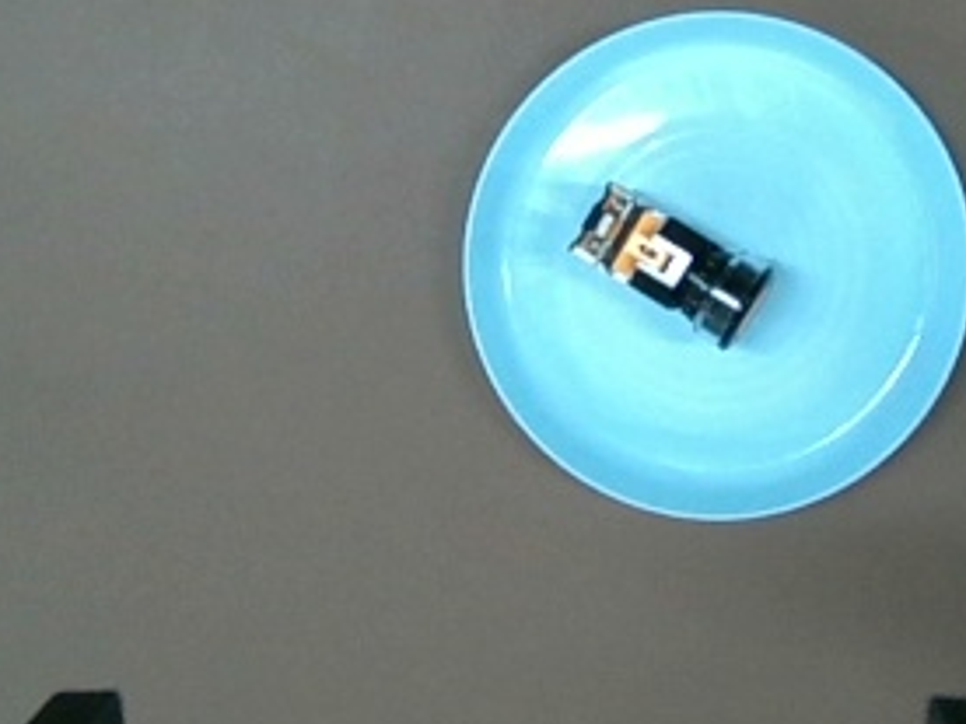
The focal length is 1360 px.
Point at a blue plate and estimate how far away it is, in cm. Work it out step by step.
Location: (750, 124)
Endpoints: (539, 86), (898, 445)
Span in the image = sqrt((898 - 539)^2 + (445 - 86)^2) = 508 px
Actual span: about 18.6 cm
Depth = focal length * actual span / span in the image = 1360 * 18.6 / 508 = 49.8 cm
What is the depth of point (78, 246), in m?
0.544
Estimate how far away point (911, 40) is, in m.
0.502
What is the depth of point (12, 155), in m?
0.546
